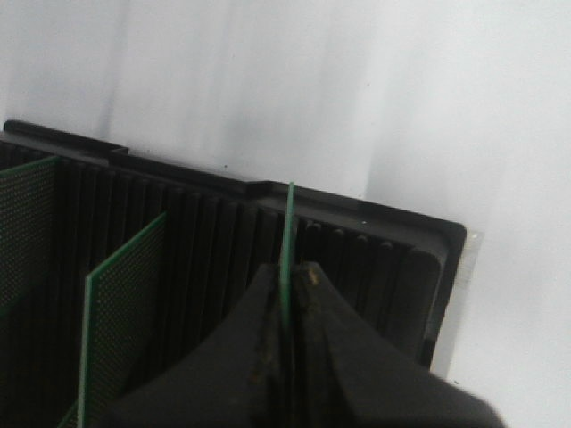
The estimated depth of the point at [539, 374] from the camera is 6.9 inches.
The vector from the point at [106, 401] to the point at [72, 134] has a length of 6.2 inches.
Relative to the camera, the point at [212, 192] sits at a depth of 7.5 inches.
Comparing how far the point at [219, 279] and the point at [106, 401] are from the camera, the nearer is the point at [106, 401].
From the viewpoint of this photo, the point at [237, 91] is 8.6 inches away.
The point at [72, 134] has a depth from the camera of 10.0 inches.
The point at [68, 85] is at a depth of 10.1 inches.
